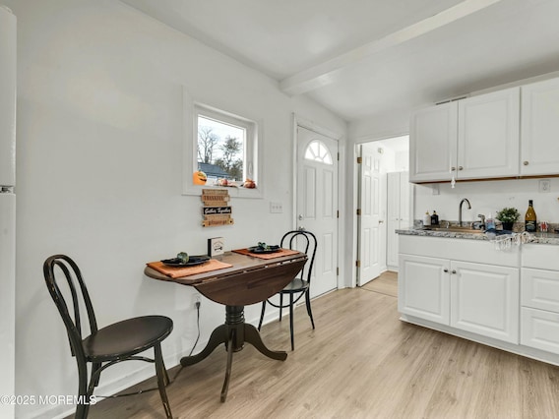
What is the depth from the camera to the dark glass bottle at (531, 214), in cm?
236.3
